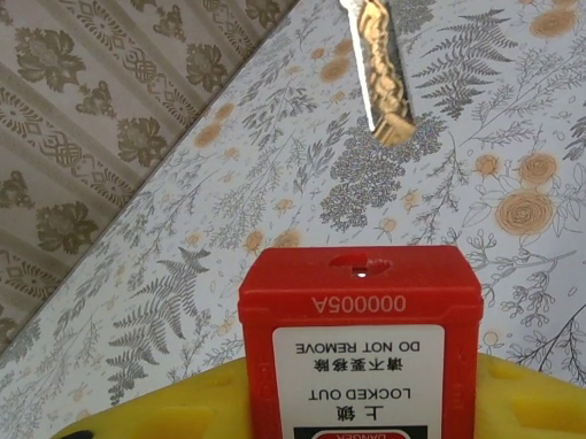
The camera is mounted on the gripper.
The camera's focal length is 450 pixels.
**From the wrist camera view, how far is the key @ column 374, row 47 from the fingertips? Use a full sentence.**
Right now, the key @ column 374, row 47 is 6.5 centimetres from the gripper tips.

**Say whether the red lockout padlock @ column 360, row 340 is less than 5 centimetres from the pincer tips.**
yep

